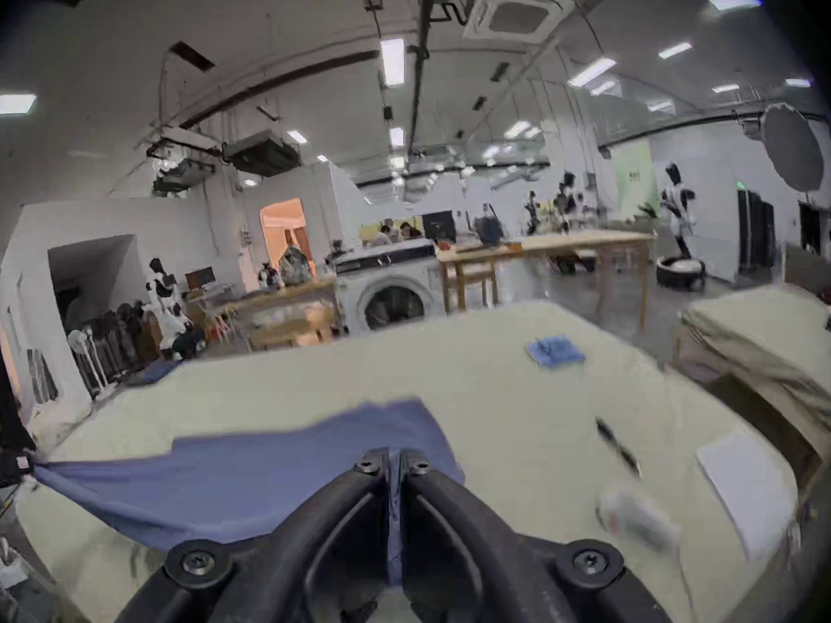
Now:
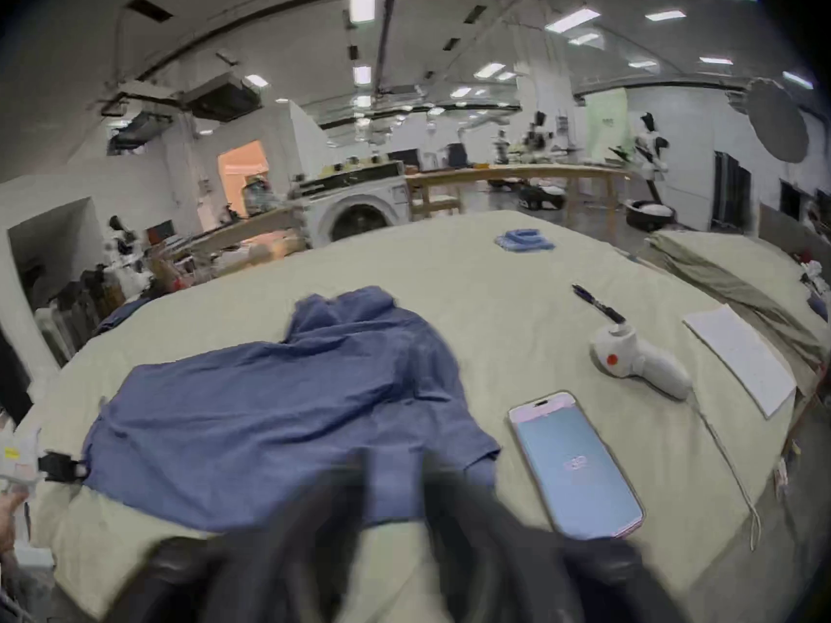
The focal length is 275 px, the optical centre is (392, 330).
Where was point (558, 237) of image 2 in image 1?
[588, 343]
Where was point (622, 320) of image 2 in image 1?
[636, 466]
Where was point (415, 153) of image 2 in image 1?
[449, 214]
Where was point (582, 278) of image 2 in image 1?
[607, 406]
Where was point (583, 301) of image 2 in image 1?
[604, 442]
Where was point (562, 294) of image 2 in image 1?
[585, 431]
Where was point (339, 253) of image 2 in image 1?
[372, 348]
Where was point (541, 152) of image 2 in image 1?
[571, 213]
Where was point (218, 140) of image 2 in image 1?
[259, 194]
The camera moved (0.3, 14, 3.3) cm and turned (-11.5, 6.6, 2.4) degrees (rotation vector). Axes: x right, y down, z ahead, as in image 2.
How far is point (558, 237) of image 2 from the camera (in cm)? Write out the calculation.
Match in image 1: (588, 343)
Lens distortion: too large to triangulate
Depth: about 66.7 cm
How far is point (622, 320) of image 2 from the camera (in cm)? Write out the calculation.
Match in image 1: (636, 466)
Lens distortion: too large to triangulate
Depth: about 30.5 cm
